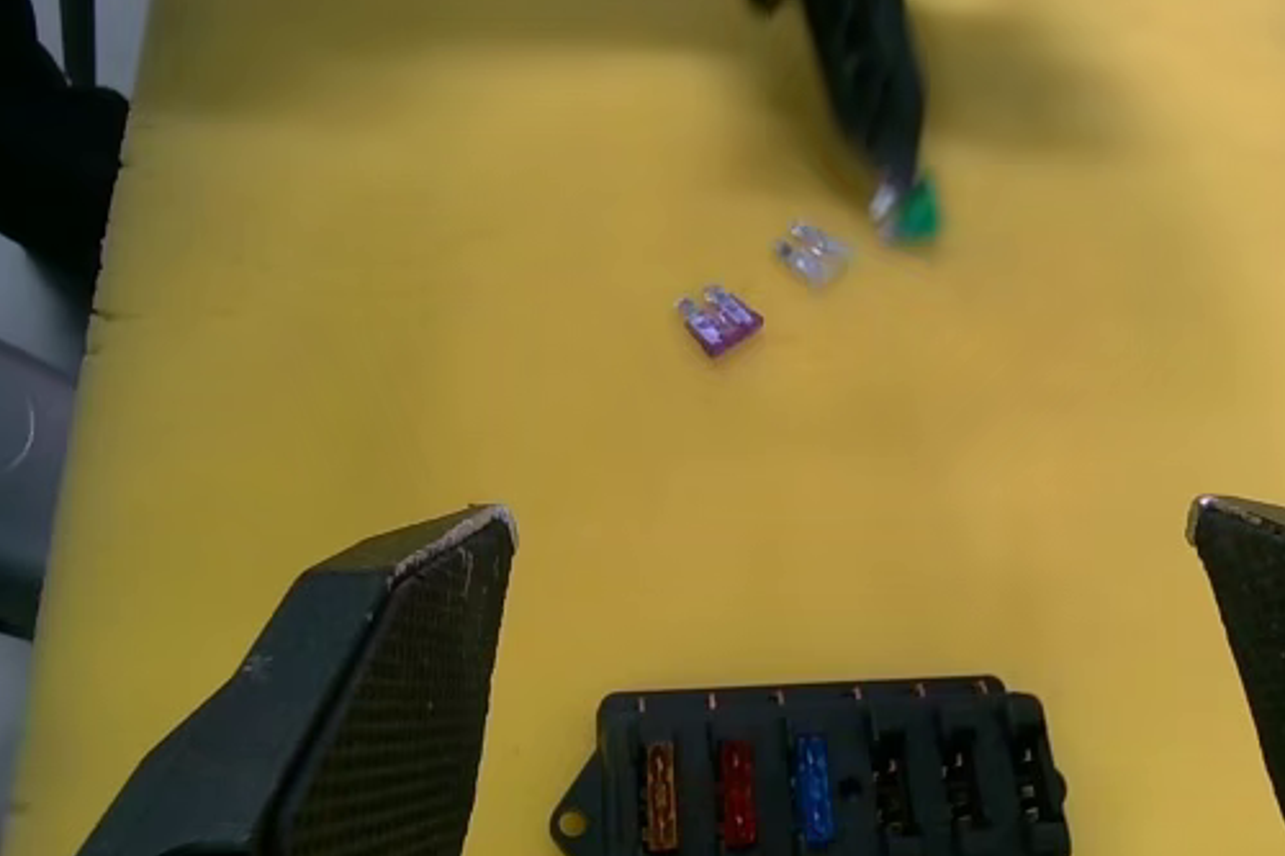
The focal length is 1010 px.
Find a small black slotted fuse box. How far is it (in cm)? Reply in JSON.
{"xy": [762, 813], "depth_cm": 18.6}
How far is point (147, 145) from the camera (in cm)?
25.2
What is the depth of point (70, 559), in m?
0.20
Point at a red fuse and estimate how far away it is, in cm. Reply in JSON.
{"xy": [733, 754], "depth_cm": 18.9}
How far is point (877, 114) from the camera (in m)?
0.28
